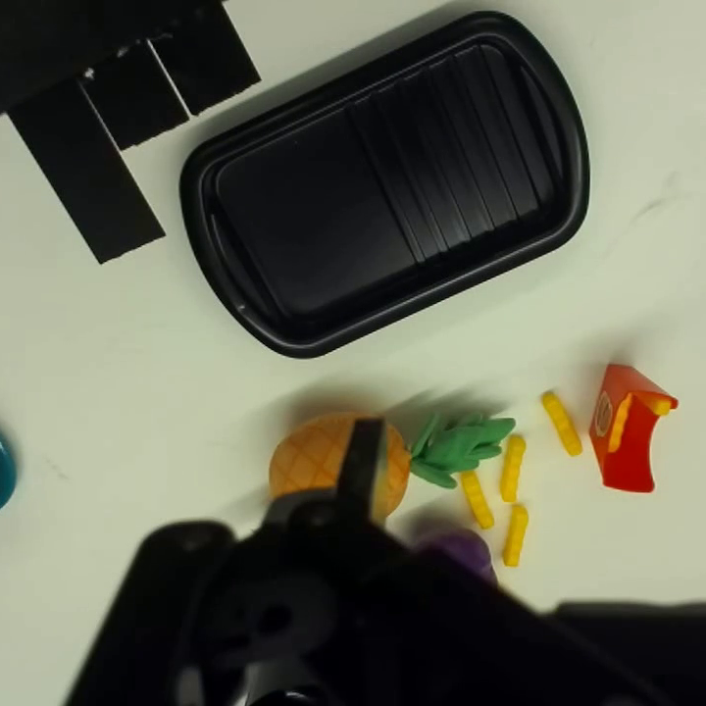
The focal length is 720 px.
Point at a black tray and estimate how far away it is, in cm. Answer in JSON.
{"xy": [384, 186], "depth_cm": 47.4}
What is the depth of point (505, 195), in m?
0.48
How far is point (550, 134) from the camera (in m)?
0.47
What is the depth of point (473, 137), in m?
0.47
